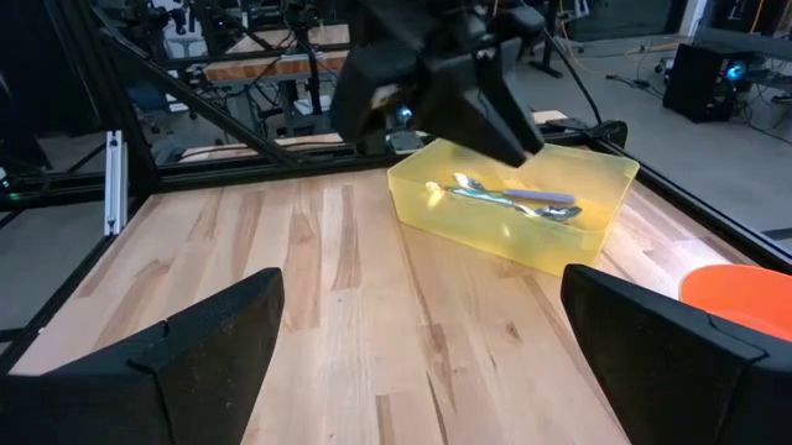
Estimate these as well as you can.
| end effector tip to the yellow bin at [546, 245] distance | 12.8 in |
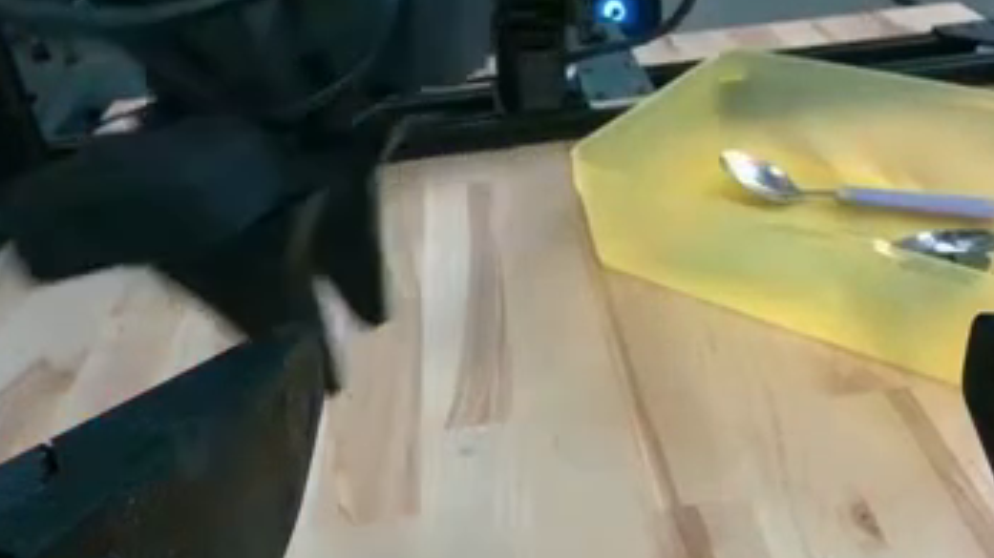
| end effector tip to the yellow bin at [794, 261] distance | 13.3 in |
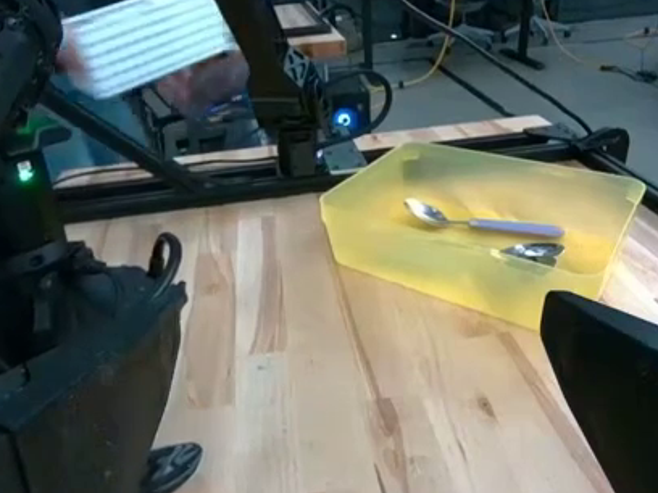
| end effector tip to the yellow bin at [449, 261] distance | 13.3 in |
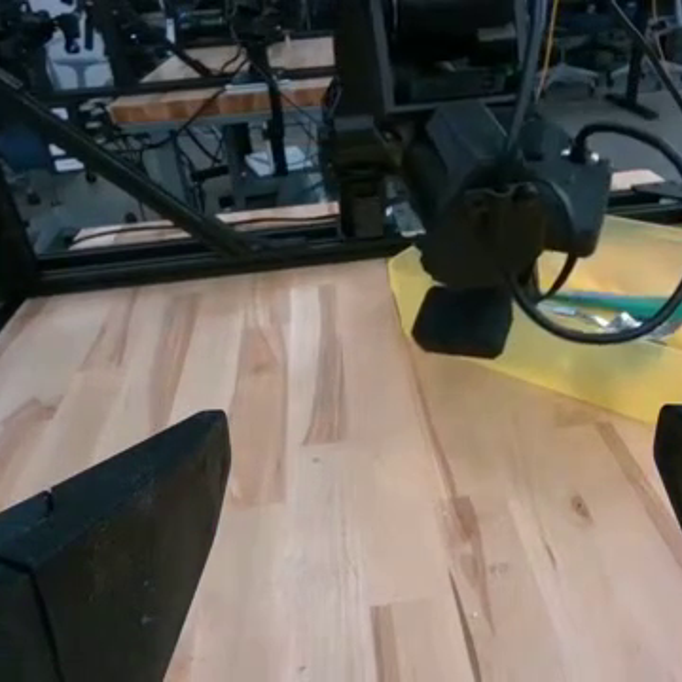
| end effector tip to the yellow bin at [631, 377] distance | 12.9 in |
